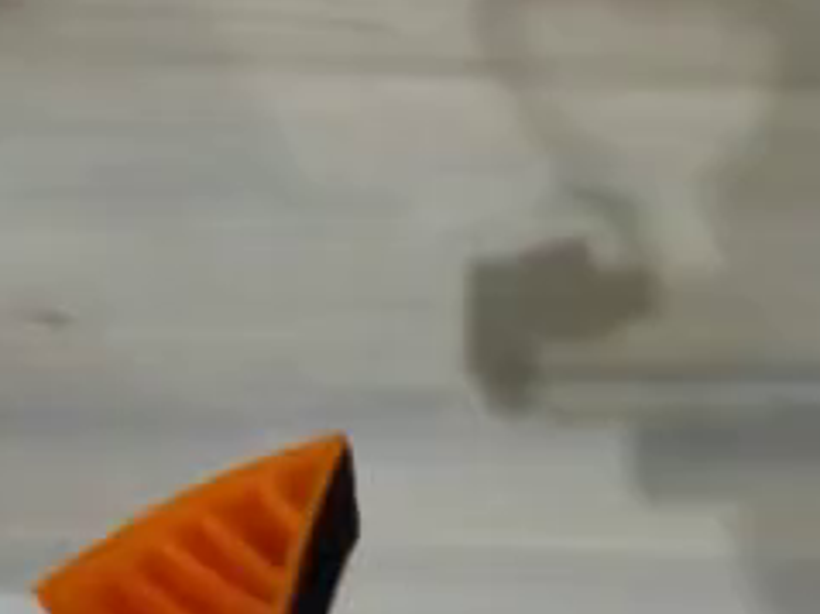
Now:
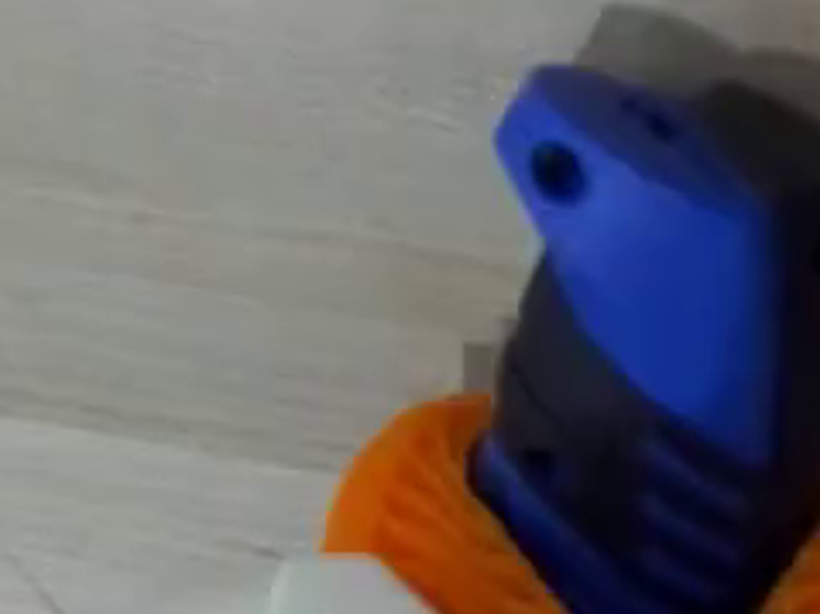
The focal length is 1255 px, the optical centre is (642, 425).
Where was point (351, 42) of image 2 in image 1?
out of view
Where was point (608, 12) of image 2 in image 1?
out of view
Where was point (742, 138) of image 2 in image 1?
out of view
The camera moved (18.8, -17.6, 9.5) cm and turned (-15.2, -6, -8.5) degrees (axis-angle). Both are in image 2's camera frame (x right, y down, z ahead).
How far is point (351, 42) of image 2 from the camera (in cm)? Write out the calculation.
Match in image 1: out of view, so can't triangulate
Estimated depth ≈ 18.3 cm
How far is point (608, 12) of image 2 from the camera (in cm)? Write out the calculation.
Match in image 1: out of view, so can't triangulate
Estimated depth ≈ 17.5 cm
